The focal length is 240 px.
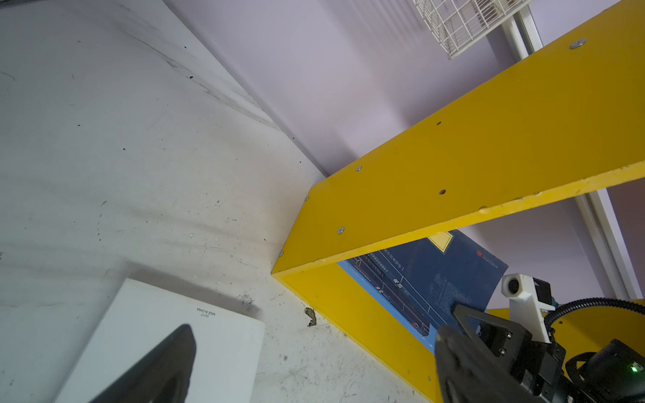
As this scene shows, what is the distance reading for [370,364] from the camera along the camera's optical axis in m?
0.476

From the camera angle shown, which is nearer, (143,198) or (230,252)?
(143,198)

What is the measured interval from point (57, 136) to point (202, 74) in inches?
8.86

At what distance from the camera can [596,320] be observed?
1.554ft

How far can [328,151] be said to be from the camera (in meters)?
0.570

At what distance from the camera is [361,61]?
425mm

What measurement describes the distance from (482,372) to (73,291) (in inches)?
13.02

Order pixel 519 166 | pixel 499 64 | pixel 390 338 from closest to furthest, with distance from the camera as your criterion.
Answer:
pixel 519 166
pixel 499 64
pixel 390 338

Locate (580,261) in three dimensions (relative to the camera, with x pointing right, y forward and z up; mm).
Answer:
(585, 566, -128)

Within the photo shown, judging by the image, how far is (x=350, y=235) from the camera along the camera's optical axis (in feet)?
0.976

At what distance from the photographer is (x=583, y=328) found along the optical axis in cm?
47.7

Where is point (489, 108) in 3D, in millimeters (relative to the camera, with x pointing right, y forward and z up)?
(181, 268, 94)

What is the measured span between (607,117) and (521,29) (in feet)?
0.749

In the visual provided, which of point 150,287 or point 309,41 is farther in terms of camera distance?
point 309,41

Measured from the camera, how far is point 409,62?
1.333ft

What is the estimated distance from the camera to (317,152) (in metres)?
0.580

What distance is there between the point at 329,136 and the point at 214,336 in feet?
1.340

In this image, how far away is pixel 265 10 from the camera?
1.348 feet

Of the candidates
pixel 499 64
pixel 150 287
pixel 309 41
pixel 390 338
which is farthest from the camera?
pixel 390 338

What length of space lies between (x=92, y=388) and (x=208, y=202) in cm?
21.1

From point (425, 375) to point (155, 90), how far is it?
0.747 meters

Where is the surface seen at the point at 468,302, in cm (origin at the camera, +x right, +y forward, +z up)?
(19.4, 33.0, -12.5)

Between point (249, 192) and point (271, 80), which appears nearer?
point (249, 192)
